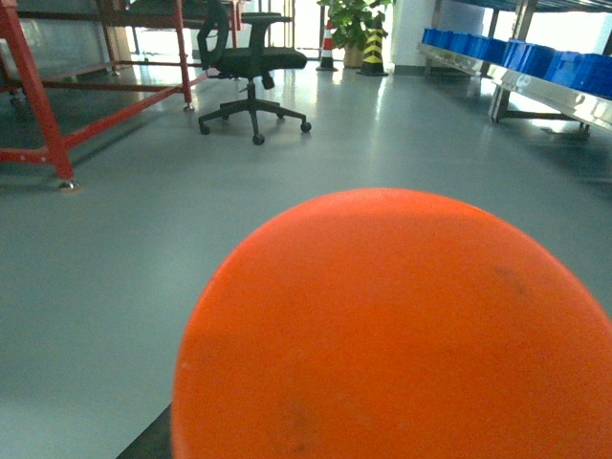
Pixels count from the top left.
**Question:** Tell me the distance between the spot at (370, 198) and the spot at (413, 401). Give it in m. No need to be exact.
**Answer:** Roughly 0.05 meters

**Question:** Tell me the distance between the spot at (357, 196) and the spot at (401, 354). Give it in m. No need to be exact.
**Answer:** Roughly 0.05 meters

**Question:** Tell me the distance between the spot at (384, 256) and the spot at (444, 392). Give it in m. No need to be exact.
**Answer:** Roughly 0.03 meters

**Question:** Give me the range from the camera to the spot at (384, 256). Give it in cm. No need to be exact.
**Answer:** Roughly 8 centimeters

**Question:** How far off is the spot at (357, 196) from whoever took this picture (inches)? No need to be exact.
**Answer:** Roughly 4 inches

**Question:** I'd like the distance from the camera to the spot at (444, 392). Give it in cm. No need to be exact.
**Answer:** Roughly 6 centimeters

